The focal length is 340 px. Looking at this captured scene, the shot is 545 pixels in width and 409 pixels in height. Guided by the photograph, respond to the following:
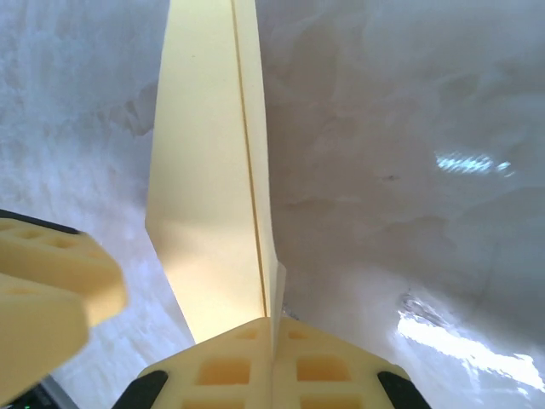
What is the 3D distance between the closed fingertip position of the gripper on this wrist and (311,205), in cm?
4.9

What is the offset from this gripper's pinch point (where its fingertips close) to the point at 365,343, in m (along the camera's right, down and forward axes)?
(0.032, 0.013, 0.025)

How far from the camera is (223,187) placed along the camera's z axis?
0.141 m

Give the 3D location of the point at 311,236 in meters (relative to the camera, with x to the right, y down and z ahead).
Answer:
(0.014, 0.011, 0.125)

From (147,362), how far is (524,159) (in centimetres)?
23.0

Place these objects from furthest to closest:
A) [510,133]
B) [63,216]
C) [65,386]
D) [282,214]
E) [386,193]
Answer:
[65,386], [63,216], [282,214], [386,193], [510,133]

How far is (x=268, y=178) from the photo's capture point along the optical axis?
132 millimetres

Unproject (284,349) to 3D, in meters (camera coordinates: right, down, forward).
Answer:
(0.003, 0.030, 0.072)

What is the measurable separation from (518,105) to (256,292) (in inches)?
4.21

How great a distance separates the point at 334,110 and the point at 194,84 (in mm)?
64

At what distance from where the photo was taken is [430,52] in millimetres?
92

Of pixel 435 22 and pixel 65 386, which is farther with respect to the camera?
pixel 65 386

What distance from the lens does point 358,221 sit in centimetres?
11.3

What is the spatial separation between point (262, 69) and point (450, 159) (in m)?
0.075

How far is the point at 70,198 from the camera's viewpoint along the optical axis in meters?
0.254

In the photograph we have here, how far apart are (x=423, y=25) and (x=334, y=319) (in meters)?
0.100

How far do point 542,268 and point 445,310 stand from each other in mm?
28

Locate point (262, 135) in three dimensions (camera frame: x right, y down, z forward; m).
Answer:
(-0.004, -0.028, 0.130)

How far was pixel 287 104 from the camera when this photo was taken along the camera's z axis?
12.3cm

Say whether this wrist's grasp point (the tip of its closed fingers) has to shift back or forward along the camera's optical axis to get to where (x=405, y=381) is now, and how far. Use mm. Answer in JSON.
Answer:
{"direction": "back", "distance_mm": 34}

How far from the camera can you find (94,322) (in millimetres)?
97

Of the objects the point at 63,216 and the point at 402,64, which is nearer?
the point at 402,64

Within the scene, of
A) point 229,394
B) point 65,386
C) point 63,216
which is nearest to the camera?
point 229,394

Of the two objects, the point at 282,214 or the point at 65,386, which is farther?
the point at 65,386

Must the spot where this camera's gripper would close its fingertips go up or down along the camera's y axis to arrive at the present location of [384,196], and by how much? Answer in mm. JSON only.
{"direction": "up", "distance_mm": 39}

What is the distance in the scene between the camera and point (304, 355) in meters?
0.070

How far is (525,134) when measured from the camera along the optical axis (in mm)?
82
